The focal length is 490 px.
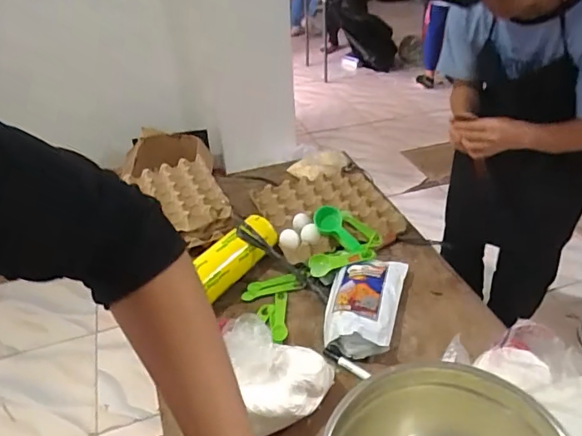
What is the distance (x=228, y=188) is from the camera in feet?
4.087

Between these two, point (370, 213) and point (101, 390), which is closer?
point (370, 213)

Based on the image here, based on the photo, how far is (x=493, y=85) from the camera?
114.1 centimetres

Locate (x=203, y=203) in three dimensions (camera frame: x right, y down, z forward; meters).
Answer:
(-0.195, -0.033, 1.112)

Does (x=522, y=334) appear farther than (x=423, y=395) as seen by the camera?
Yes

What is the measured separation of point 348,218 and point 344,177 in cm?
17.3

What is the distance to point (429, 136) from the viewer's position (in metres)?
2.804

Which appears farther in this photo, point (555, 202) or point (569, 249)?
point (569, 249)

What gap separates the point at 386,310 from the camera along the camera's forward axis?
870mm

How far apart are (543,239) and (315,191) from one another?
2.211ft

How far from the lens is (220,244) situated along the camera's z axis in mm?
1004

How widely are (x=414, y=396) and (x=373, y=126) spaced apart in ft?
7.946

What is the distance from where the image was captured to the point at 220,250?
39.18 inches

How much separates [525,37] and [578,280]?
1.236m

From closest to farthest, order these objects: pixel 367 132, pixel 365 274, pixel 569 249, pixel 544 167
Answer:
pixel 365 274, pixel 544 167, pixel 569 249, pixel 367 132

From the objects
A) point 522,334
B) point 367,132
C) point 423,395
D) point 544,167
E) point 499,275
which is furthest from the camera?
point 367,132

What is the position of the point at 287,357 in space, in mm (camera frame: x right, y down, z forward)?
(-5, 217, 764)

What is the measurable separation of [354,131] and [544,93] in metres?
1.728

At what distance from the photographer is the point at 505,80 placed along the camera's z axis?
3.568 feet

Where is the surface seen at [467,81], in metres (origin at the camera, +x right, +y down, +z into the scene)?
(0.445, -0.345, 1.208)

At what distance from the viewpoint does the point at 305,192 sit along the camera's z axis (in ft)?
3.934

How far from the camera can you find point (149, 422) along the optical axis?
141.1cm

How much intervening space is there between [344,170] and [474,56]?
414 millimetres
